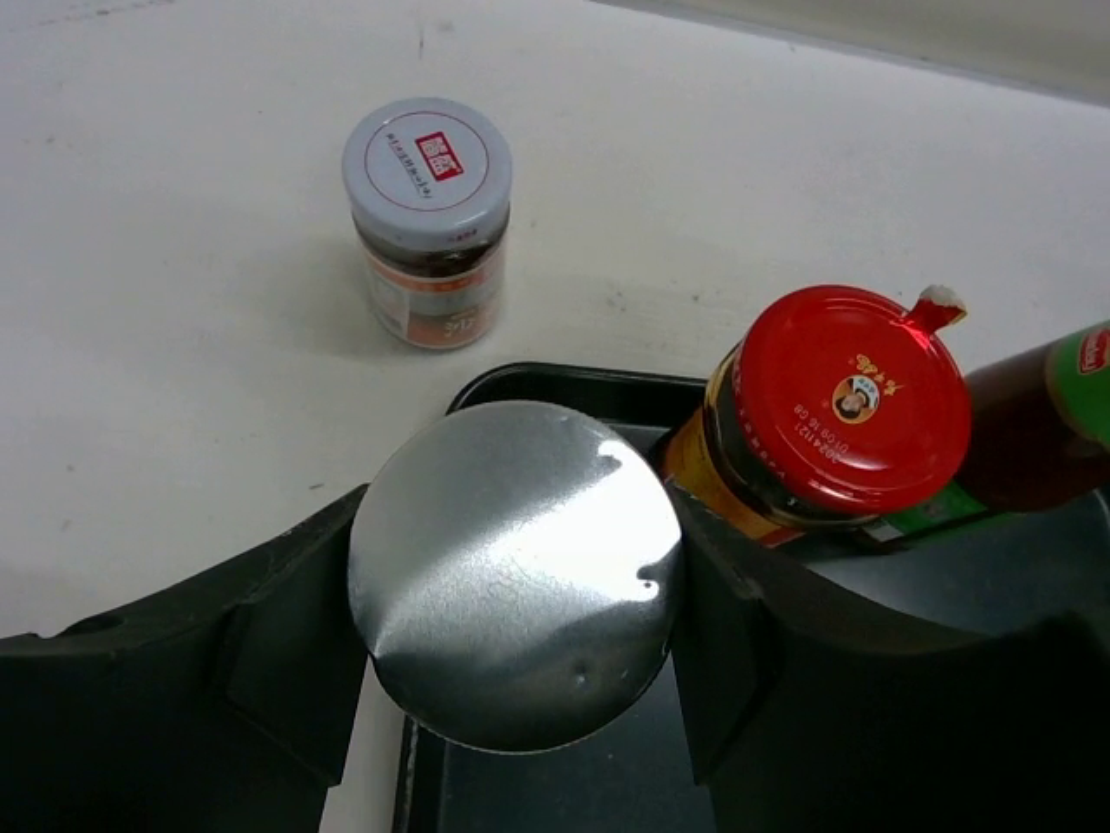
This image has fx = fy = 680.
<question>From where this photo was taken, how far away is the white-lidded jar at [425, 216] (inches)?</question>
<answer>9 inches</answer>
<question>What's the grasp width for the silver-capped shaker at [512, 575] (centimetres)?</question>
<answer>6 centimetres</answer>
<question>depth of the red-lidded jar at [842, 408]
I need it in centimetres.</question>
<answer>18 centimetres</answer>
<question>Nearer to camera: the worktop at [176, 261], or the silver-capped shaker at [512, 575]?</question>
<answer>the silver-capped shaker</answer>
